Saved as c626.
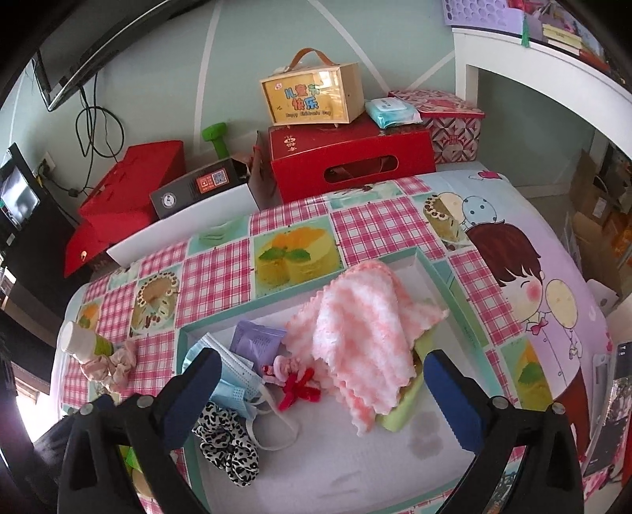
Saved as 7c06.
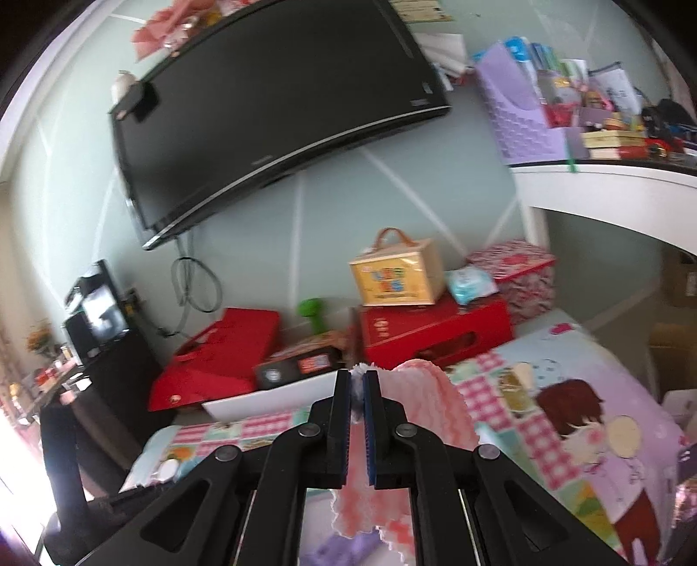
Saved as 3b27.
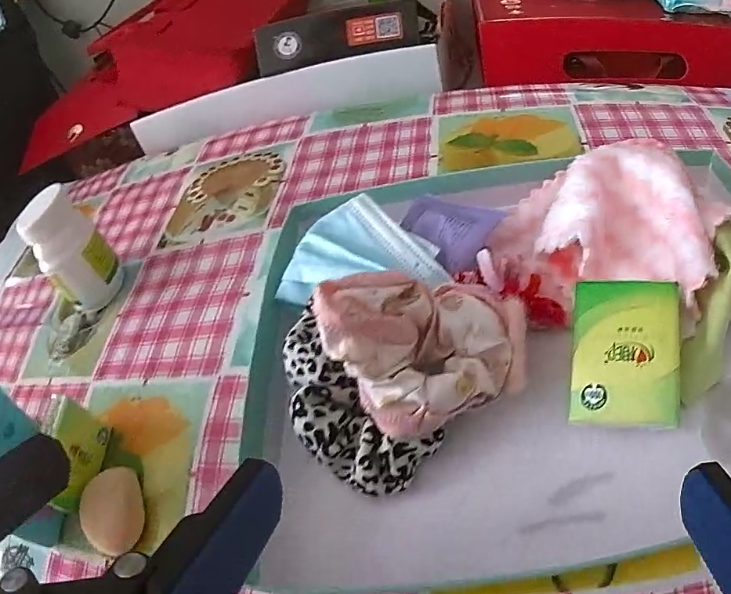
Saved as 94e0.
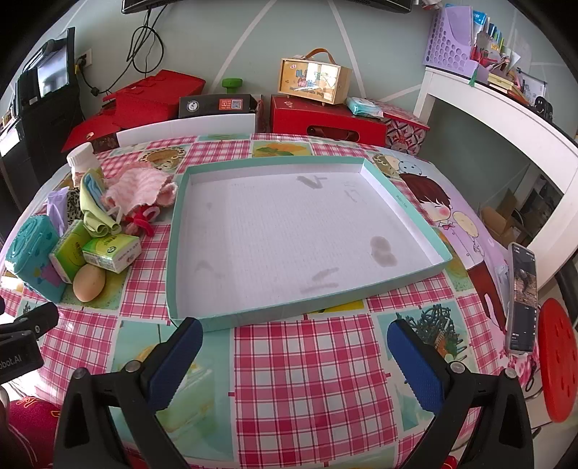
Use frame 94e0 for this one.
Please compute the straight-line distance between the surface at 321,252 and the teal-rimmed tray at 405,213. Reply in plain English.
Close to 14.8 cm.
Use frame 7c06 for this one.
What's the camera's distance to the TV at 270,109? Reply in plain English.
Close to 47.5 cm.
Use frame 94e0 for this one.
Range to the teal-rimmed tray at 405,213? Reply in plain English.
Close to 28.3 cm.
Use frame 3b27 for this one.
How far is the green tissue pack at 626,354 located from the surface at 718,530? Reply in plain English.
Just about 11.7 cm.
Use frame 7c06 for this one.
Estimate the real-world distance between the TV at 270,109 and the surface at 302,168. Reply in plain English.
That's roughly 17.6 cm.
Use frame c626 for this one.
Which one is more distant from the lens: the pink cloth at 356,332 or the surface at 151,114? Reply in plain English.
Probably the surface at 151,114.
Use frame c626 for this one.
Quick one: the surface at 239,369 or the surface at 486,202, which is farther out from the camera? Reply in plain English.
I think the surface at 486,202.
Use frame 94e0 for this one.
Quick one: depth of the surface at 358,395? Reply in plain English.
Its depth is about 14.6 cm.
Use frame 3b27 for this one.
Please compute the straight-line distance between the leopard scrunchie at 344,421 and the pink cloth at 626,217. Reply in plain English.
~16.9 cm
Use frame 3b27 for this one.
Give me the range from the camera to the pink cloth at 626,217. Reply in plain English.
The camera is 21.4 cm from the pink cloth at 626,217.
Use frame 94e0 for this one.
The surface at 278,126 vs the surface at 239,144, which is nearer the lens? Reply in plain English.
The surface at 239,144, by the look of it.
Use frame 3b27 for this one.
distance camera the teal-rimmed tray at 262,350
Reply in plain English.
Looks like 24.8 cm.
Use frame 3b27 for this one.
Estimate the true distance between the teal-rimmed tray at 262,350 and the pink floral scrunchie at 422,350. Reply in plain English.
Best guess: 9.6 cm.
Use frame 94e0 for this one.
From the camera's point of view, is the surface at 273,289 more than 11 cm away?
yep
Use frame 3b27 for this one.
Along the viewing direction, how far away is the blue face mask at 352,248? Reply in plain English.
About 26.4 cm.
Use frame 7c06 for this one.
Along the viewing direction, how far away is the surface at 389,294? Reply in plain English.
It's roughly 66.8 cm from the lens.
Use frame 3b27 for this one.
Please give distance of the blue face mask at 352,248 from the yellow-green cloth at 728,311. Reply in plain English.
Approximately 19.4 cm.
